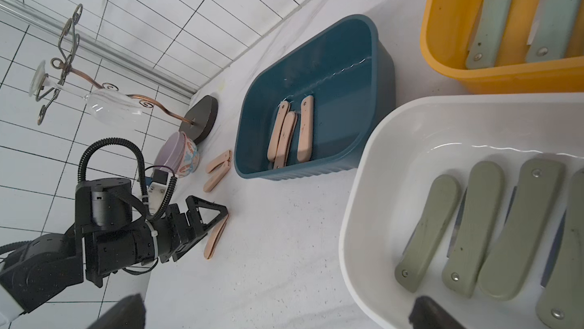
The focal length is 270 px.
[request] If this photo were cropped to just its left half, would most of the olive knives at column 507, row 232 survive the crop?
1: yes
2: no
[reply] 2
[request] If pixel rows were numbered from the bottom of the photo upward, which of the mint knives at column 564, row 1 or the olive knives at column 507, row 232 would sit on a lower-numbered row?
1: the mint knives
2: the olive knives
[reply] 2
